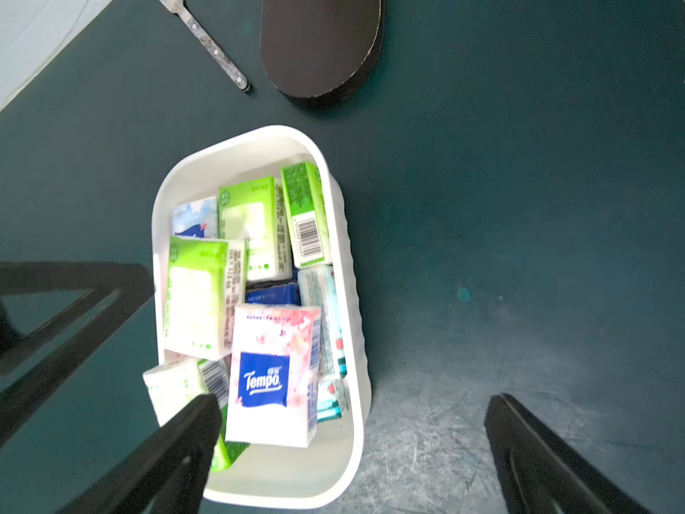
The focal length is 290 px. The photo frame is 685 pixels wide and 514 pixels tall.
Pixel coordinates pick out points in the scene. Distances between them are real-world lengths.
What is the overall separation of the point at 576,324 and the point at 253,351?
223mm

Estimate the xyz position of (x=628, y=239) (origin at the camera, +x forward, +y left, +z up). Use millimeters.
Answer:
(200, -198, 11)

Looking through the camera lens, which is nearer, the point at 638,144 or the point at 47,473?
the point at 638,144

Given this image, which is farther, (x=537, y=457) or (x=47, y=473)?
(x=47, y=473)

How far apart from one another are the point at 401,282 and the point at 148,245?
29.2 cm

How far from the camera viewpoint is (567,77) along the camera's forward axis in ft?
0.722

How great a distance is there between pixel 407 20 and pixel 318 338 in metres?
0.273

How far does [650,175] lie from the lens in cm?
20.0

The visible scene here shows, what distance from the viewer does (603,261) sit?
8.00 inches

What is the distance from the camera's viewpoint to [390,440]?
9.31 inches

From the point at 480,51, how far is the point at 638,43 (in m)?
0.106

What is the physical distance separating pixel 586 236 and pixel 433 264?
0.349ft

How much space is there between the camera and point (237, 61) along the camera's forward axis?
0.316 meters

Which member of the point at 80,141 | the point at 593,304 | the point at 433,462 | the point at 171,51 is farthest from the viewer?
the point at 80,141

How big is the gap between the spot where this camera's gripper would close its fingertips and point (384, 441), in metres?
0.172

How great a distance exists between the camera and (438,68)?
25.0 cm

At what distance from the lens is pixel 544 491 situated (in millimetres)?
75

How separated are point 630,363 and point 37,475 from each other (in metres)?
0.623

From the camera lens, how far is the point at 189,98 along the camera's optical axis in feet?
1.095

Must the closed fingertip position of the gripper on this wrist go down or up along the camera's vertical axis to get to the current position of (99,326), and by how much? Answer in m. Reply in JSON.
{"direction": "up", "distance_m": 0.023}

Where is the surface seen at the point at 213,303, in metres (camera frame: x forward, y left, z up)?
(0.203, 0.091, -0.030)

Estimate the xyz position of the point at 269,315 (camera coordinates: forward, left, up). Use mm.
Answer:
(185, 47, -35)

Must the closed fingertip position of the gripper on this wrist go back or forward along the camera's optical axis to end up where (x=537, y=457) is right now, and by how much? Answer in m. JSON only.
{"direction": "back", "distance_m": 0.020}

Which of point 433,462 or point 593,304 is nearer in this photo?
point 593,304

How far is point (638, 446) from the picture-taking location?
7.47 inches

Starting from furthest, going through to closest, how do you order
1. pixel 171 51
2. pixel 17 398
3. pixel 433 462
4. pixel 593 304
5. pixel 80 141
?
1. pixel 80 141
2. pixel 171 51
3. pixel 433 462
4. pixel 593 304
5. pixel 17 398

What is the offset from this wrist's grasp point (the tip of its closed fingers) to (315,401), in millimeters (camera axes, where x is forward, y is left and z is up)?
(90, 22, -36)
